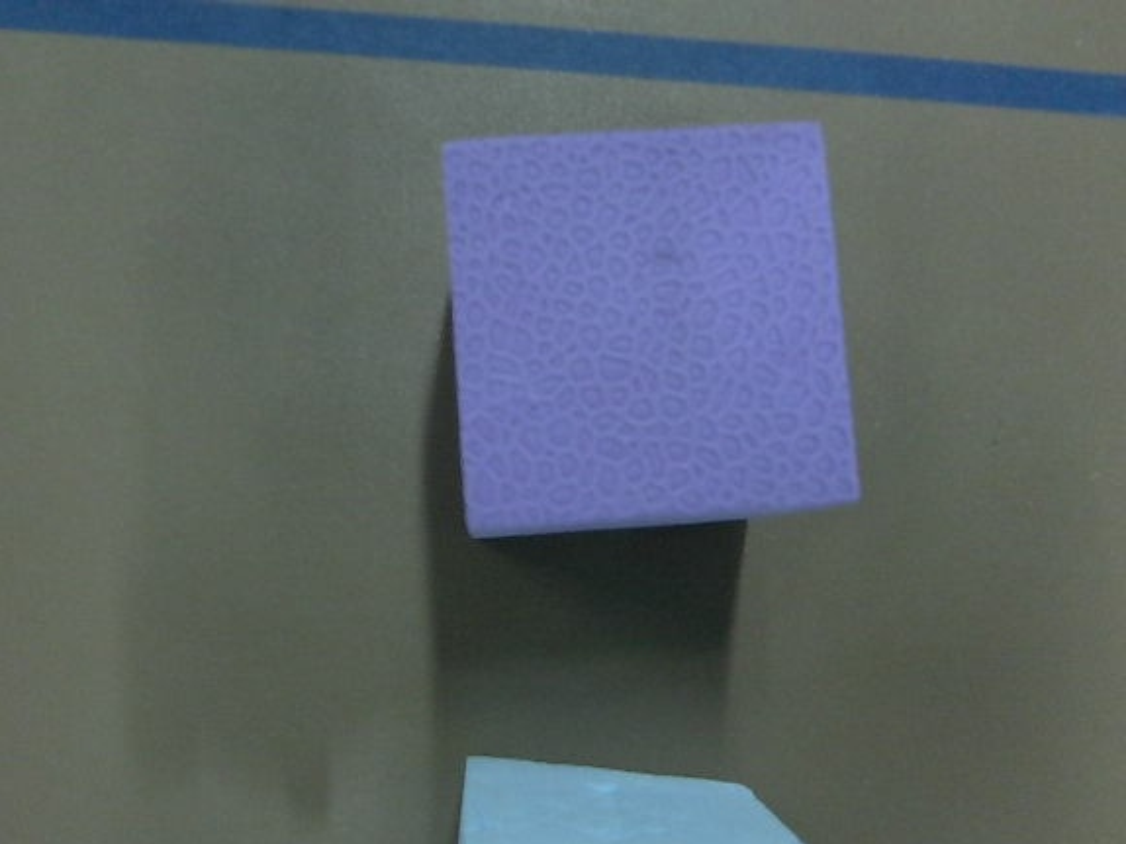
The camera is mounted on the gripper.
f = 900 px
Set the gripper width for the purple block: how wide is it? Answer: Around 6.0 centimetres, I'd say.
